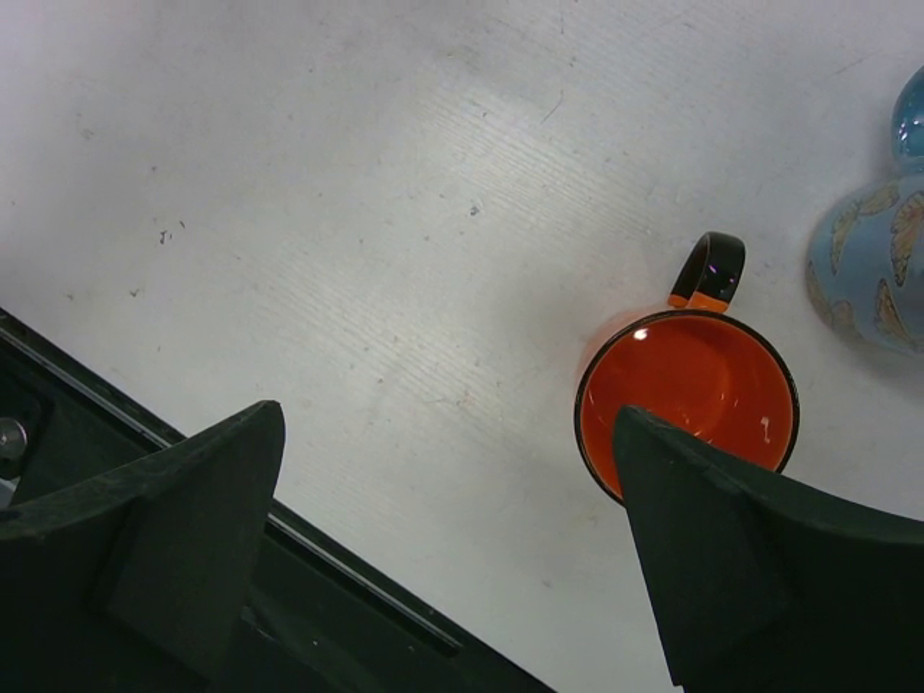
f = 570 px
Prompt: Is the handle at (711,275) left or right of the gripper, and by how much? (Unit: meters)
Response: 0.106 meters to the right

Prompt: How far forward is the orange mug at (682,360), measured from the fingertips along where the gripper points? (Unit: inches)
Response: 4.2 inches

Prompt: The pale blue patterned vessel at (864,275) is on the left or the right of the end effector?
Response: right

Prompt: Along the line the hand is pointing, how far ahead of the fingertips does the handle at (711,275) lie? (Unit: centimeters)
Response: 8.9 centimeters

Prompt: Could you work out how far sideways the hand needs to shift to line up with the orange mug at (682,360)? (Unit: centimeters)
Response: 12.1 centimeters to the right

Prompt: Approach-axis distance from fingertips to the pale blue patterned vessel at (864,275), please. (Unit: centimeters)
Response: 8.8 centimeters

